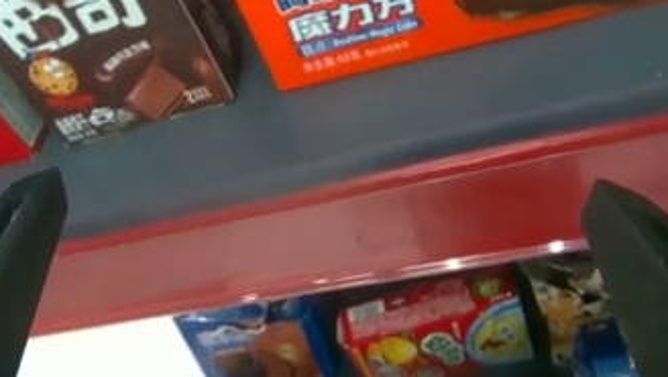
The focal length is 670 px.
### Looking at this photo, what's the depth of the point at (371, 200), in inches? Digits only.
9.2

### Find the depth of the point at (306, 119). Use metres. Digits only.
0.259

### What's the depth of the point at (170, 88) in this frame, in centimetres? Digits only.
27.2

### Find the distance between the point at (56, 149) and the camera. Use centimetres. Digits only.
29.9

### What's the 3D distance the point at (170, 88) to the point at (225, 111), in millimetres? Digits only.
24

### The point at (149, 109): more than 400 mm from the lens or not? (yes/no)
no

